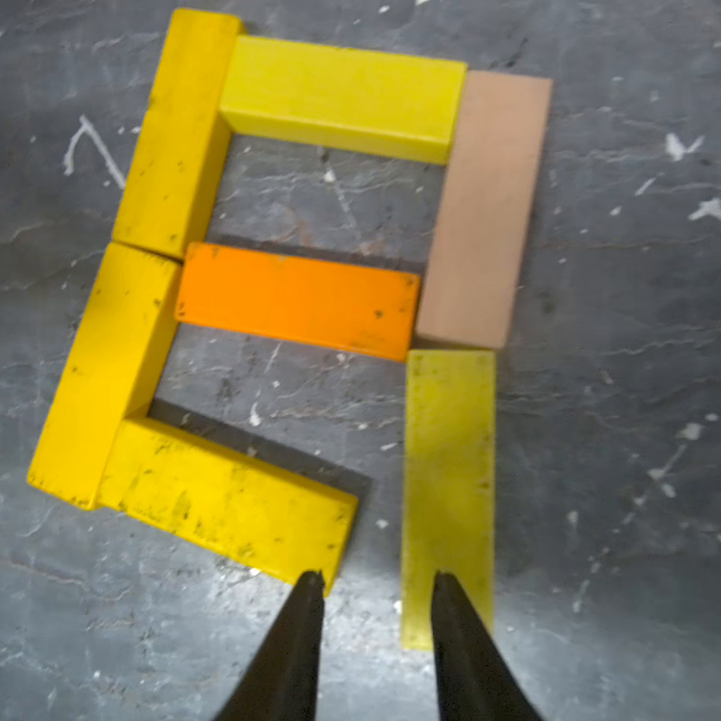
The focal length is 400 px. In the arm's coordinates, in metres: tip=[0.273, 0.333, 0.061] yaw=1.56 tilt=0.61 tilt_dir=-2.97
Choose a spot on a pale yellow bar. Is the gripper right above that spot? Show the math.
Pale yellow bar: pixel (447, 487)
Where the gripper would land: (399, 544)
Error right in the picture ≈ 0.016 m
Error up in the picture ≈ 0.017 m
Picture right, in the arm's axes = (cos(yaw), sin(yaw)) = (cos(1.56), sin(1.56)) = (0.011, 1.000)
Picture up, in the arm's axes = (-sin(yaw), cos(yaw)) = (-1.000, 0.011)
Move = error right * picture right + error up * picture up = 0.016 * (0.011, 1.000) + 0.017 * (-1.000, 0.011) = (-0.017, 0.016) m
New position = tip + move = (0.273, 0.333) + (-0.017, 0.016) = (0.256, 0.349) m
Length of the move = sqrt((-0.017)^2 + 0.016^2) = 0.023 m
Lined up (within 0.02 m)? 0.023 >= 0.02, so no
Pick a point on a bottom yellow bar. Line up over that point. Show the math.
Bottom yellow bar: pixel (227, 499)
Where the gripper would land: (399, 544)
Error right in the picture ≈ -0.060 m
Error up in the picture ≈ 0.011 m
Picture right, in the arm's axes = (cos(yaw), sin(yaw)) = (cos(1.56), sin(1.56)) = (0.011, 1.000)
Picture up, in the arm's axes = (-sin(yaw), cos(yaw)) = (-1.000, 0.011)
Move = error right * picture right + error up * picture up = -0.060 * (0.011, 1.000) + 0.011 * (-1.000, 0.011) = (-0.012, -0.060) m
New position = tip + move = (0.273, 0.333) + (-0.012, -0.060) = (0.261, 0.273) m
Length of the move = sqrt((-0.012)^2 + (-0.060)^2) = 0.061 m
Already lined up (within 0.02 m)? 0.061 >= 0.02, so no
